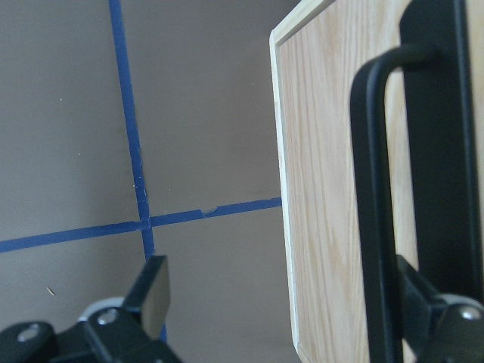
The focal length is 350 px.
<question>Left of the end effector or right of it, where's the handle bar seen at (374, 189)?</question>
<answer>The answer is right.</answer>
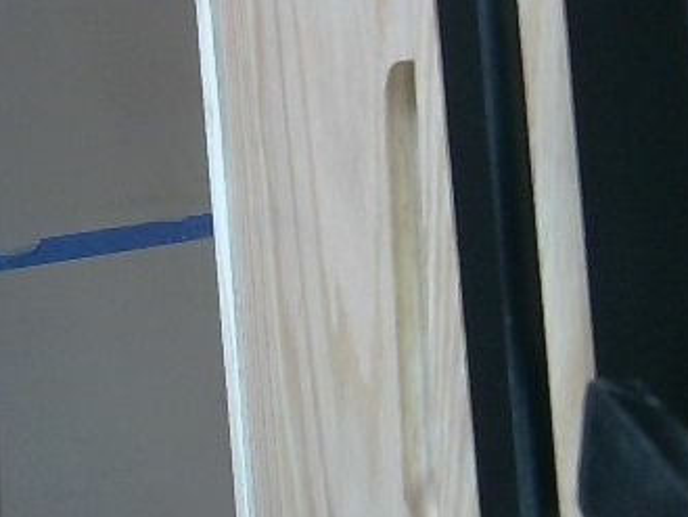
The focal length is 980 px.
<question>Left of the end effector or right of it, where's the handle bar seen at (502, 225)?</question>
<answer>The answer is right.</answer>
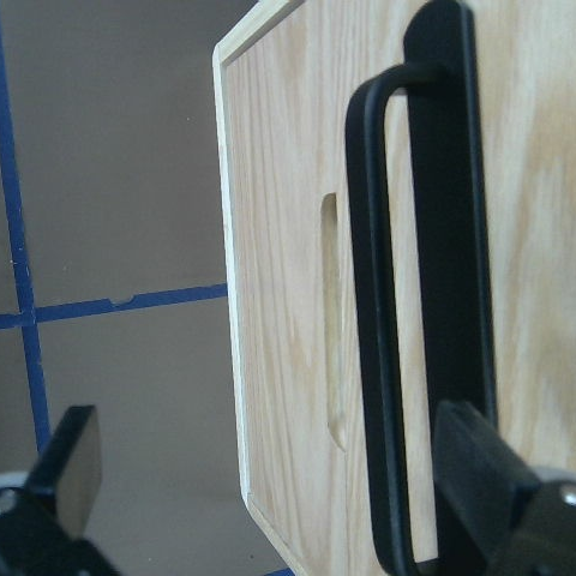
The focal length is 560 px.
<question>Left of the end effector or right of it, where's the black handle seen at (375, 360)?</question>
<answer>The answer is right.</answer>
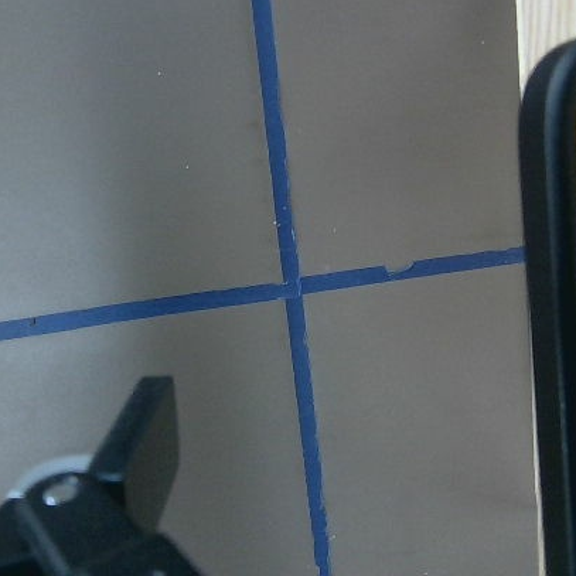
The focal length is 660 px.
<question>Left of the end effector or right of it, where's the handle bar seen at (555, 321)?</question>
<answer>The answer is right.</answer>
